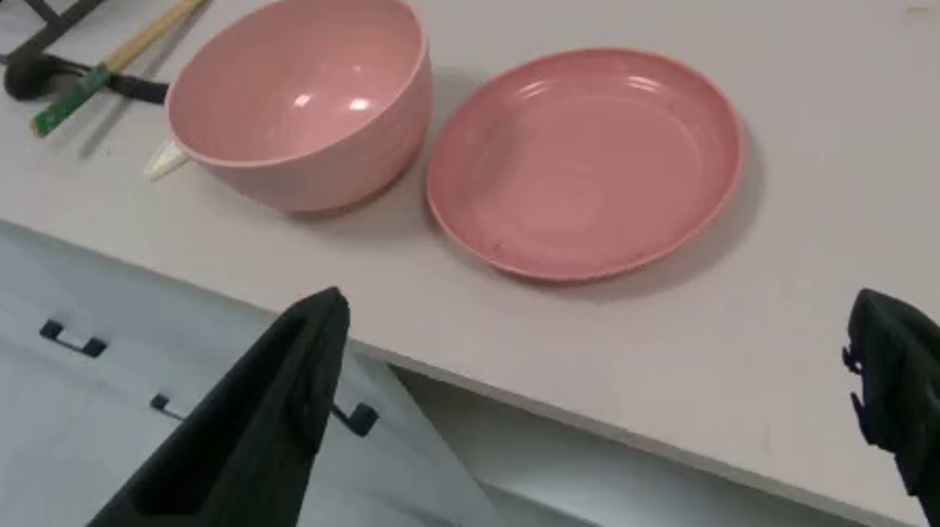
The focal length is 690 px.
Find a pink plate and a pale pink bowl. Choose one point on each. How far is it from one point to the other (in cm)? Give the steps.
Pink plate: pixel (586, 159), depth ≈ 38.6 cm
Pale pink bowl: pixel (299, 98), depth ≈ 42.0 cm
Difference in the image plane ≈ 18.1 cm
Depth difference = 42.0 − 38.6 = 3.4 cm
Straight-line distance = √(difference in the image plane² + depth difference²) = √(18.1² + 3.4²) = 18.4 cm
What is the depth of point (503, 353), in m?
0.327
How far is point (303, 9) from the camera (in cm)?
39.7
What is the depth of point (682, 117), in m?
0.379
